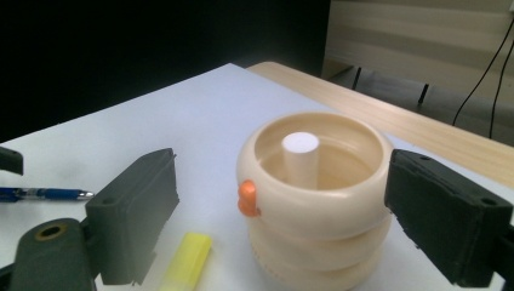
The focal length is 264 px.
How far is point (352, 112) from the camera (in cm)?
40.8
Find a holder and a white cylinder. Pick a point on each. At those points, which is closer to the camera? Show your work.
Holder: pixel (314, 194), depth ≈ 13.6 cm
White cylinder: pixel (300, 155), depth ≈ 17.3 cm
Depths: 13.6 < 17.3
Closer: holder
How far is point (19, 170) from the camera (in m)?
0.261
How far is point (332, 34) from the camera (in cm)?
154.2
